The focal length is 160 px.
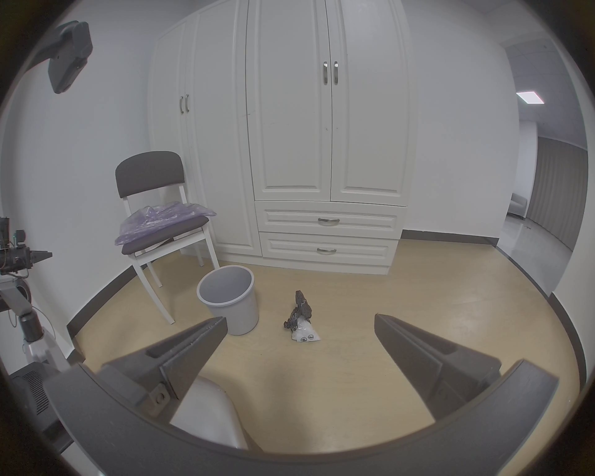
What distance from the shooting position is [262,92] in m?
0.58

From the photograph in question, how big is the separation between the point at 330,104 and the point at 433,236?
4.837ft

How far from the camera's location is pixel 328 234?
33.61 inches

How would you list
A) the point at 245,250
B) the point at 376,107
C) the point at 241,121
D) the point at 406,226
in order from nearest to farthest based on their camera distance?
the point at 376,107 < the point at 241,121 < the point at 245,250 < the point at 406,226

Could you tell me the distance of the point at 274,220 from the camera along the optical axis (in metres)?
0.88

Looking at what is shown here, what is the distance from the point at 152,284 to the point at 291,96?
138.1cm

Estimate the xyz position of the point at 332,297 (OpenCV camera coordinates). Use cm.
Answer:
(18.4, 30.6, 80.3)

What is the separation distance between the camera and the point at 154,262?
1082mm

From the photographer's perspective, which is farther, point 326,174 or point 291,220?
point 291,220

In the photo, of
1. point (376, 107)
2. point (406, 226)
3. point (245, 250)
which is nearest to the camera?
point (376, 107)

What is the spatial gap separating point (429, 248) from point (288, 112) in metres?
1.47

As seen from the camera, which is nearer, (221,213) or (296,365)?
(296,365)

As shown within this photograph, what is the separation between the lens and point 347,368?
0.47m

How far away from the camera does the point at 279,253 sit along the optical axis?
3.208ft

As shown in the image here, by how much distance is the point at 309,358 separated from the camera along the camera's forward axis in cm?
52.4

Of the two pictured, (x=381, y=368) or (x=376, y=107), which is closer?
(x=381, y=368)

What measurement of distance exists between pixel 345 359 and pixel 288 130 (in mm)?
985

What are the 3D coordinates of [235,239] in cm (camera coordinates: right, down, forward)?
(-39.5, 0.5, 99.3)

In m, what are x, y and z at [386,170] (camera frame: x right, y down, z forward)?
(0.415, -0.314, 0.650)

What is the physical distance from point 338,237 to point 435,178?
1078mm

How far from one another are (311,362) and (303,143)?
90.8 cm

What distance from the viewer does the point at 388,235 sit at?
2.583 feet

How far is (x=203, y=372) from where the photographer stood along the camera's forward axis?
1.460ft
